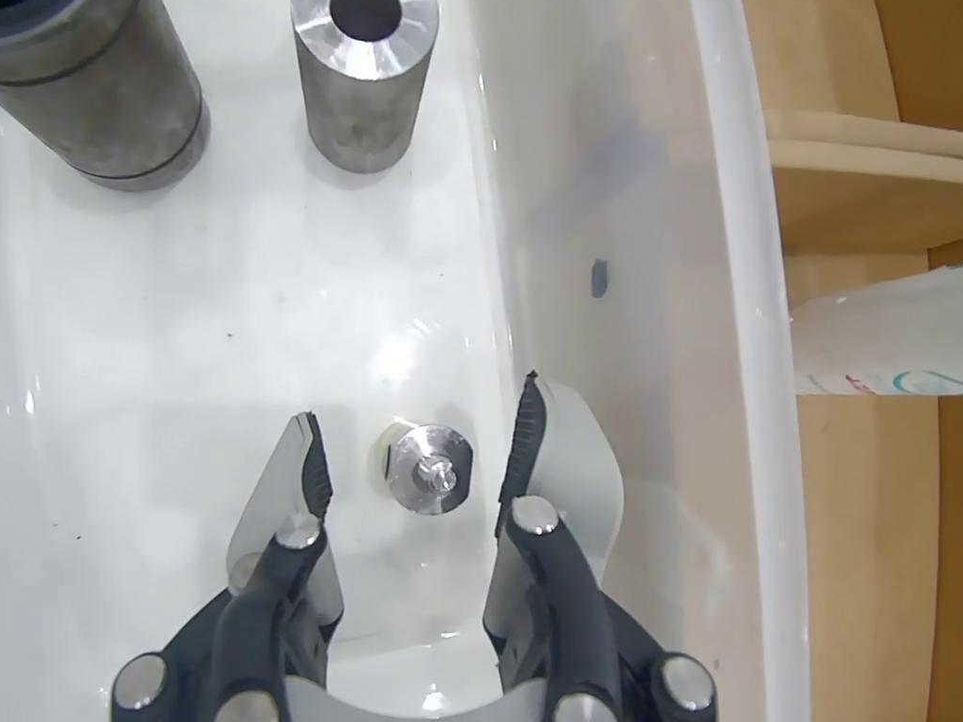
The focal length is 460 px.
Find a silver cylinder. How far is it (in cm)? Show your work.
Position in the image: (362, 51)
Edge pixels: (299, 66), (434, 45)
Size in the image = √((434 − 299)² + (66 − 45)²) = 137 px
Actual size ≈ 3.6 cm
Depth = focal length × actual size / size in the image = 460 × 3.6 / 137 = 12.1 cm
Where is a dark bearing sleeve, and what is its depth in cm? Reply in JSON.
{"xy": [49, 58], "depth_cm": 8.9}
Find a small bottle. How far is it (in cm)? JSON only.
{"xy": [917, 336], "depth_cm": 12.5}
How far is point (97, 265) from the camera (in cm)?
14.9
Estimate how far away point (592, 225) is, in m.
0.117
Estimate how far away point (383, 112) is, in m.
0.127
